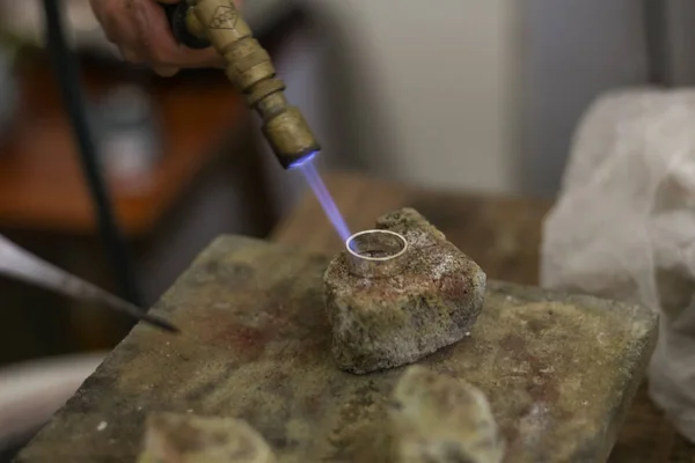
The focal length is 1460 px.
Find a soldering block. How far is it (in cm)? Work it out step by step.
Location: (403, 300)
Edge pixels: (331, 350), (467, 256)
Apparent size = √((467 − 331)² + (350 − 256)²) = 165 px
True size ≈ 5.4 cm
Distance = focal length × true size ÷ apparent size = 1460 × 5.4 ÷ 165 = 47.8 cm
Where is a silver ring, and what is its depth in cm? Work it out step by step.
Location: (377, 254)
Edge pixels: (348, 255), (407, 249)
Apparent size = √((407 − 348)² + (255 − 249)²) = 59 px
True size ≈ 2.0 cm
Distance = focal length × true size ÷ apparent size = 1460 × 2.0 ÷ 59 = 49.5 cm
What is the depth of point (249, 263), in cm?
54.7
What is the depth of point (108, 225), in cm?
63.0
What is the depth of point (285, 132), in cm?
47.2
